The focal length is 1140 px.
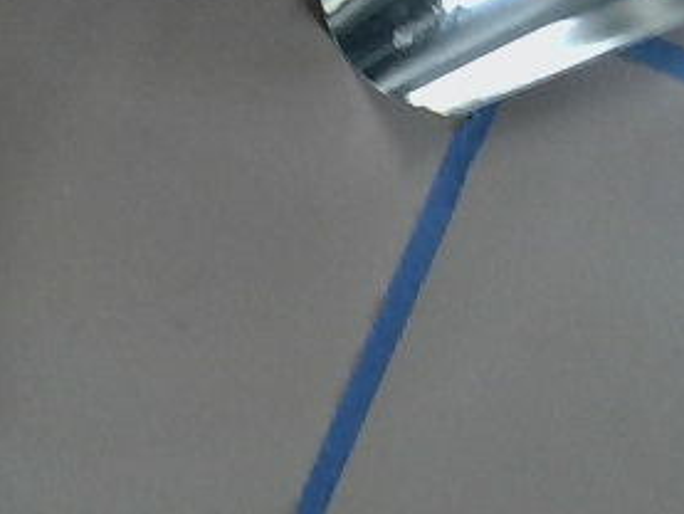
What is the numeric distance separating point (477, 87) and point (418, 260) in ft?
0.193

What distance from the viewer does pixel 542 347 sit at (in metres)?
0.385

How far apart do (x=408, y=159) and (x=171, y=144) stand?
2.98 inches

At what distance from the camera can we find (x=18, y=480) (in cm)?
35.8

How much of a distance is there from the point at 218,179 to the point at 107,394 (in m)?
0.077

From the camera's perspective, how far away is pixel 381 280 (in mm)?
372

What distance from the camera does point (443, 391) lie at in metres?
0.381

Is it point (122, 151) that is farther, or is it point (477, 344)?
point (477, 344)

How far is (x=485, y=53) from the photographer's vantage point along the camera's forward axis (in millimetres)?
350

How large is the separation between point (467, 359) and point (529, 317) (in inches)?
0.96

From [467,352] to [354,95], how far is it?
0.091 metres

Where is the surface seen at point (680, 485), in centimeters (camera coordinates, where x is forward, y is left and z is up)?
(40.0, -11.1, -7.6)

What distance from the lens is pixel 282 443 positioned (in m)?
0.373

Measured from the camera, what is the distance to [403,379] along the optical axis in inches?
14.87

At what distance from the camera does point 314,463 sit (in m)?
0.376

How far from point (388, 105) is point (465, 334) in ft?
0.258

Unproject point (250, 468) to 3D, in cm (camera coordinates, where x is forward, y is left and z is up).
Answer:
(37.2, 3.0, -6.8)

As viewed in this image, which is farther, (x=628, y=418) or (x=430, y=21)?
(x=628, y=418)

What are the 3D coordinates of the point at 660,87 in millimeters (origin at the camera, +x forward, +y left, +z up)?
(381, -101, 55)

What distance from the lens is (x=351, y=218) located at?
368 mm
